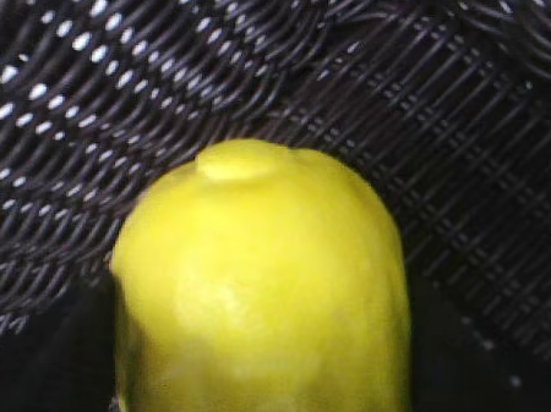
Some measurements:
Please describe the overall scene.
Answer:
A bright yellow, rounded object that looks like a lemon fills the lower middle of the view. Behind it is a dark woven surface that looks like wicker, with light showing through gaps at the upper left. The picture is a little blurry.
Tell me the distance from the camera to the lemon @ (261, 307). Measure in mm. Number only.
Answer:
99
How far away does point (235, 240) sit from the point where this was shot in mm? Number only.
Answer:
102
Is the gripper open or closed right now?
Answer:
I can't tell, because no gripper fingers can be clearly made out in this view.
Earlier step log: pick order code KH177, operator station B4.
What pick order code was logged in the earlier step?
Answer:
KH177
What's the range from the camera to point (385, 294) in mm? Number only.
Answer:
108
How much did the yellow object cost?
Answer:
Can't tell from the photo.
